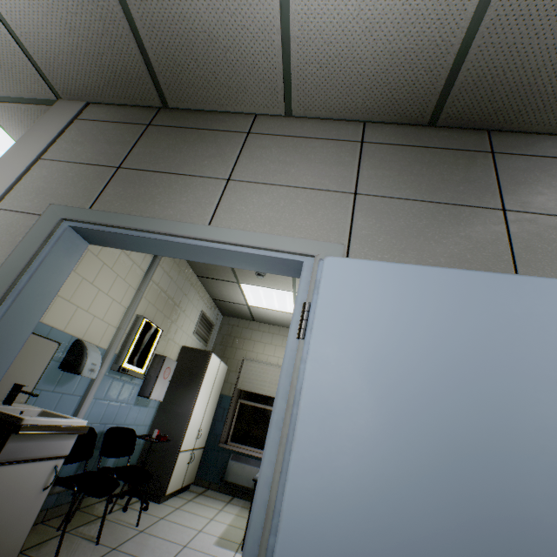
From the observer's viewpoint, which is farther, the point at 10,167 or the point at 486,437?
the point at 10,167

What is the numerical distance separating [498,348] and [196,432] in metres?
4.77

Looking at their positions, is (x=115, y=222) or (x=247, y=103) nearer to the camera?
(x=115, y=222)

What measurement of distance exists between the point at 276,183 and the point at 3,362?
71.4 inches

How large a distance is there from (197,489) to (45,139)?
5.54 meters

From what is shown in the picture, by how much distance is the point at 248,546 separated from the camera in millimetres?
948

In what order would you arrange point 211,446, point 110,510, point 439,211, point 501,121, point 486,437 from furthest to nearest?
point 211,446, point 110,510, point 501,121, point 439,211, point 486,437

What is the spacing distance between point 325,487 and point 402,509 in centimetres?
24

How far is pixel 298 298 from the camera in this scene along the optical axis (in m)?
1.38

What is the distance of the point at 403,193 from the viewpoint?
167cm

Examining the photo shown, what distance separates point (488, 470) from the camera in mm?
884

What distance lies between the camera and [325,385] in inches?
42.4

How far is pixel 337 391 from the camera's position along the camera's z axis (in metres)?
1.06

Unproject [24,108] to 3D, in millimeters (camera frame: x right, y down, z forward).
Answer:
(-2331, -1563, 2559)

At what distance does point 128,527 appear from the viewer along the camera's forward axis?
2951 millimetres

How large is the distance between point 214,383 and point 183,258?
3978mm

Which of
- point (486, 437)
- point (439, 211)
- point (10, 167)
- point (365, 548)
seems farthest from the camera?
point (10, 167)

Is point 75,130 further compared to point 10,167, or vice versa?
point 75,130

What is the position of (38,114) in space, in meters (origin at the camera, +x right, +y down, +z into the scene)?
(-2.23, -1.52, 2.59)

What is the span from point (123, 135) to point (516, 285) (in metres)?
2.64

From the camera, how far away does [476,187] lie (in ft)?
5.41

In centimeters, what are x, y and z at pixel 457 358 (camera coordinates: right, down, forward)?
(68, 30, 106)

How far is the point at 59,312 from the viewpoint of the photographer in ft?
8.17
